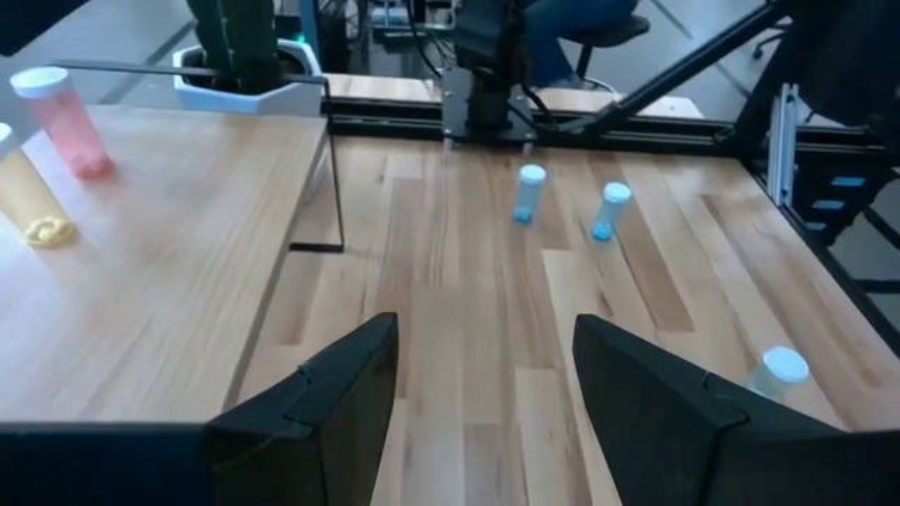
Prompt: Sweeping right in the camera image, does the gripper travel away from or toward the white cap at pixel (38, 82)?
Response: away from

Prompt: Which way should the gripper move sideways to back away from the yellow medicine bottle at pixel (30, 204), left or right, from the camera's view?
Response: right

Prompt: In a horizontally flipped, selfie-style version of this photo, is the white cap at pixel (38, 82) on the right or left?
Response: right

